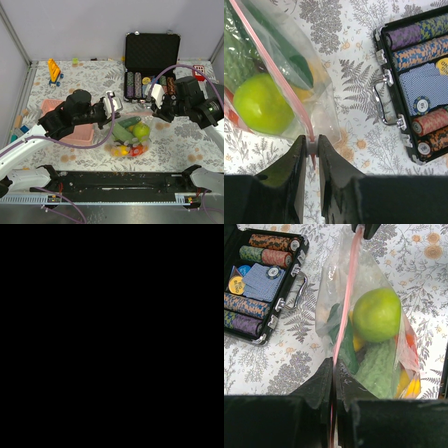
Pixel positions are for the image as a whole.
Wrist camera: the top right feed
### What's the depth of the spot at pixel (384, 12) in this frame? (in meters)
Roughly 0.448 meters from the viewpoint.

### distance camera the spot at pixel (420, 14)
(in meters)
Looks like 0.433 meters.

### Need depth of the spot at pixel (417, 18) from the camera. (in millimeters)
434 millimeters, roughly.

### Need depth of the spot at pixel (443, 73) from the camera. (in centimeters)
I'd estimate 46.8 centimeters.

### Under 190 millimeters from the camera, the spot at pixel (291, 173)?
Yes

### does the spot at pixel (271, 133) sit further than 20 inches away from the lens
No

